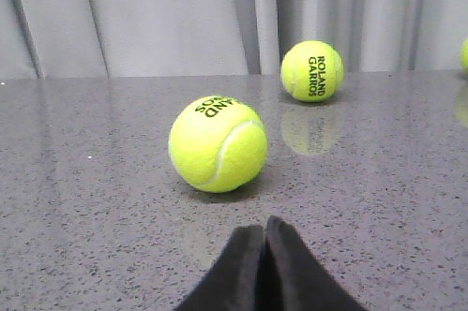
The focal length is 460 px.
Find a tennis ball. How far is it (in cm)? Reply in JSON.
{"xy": [218, 137], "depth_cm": 29.5}
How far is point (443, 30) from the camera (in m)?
0.62
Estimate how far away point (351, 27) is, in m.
0.63
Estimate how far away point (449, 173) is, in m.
0.35
